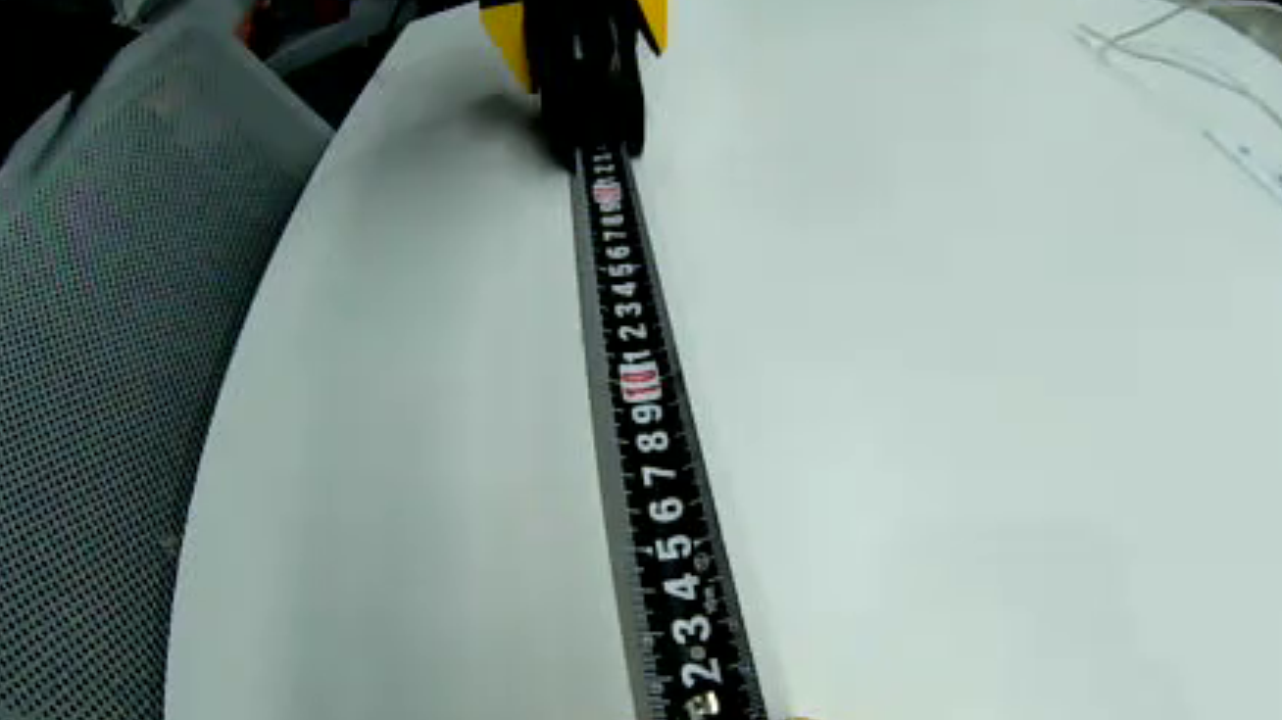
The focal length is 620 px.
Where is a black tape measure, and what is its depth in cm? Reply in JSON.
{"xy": [686, 627], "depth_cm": 13.2}
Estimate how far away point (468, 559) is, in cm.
14.7
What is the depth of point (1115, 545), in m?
0.140
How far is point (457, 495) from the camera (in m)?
0.159
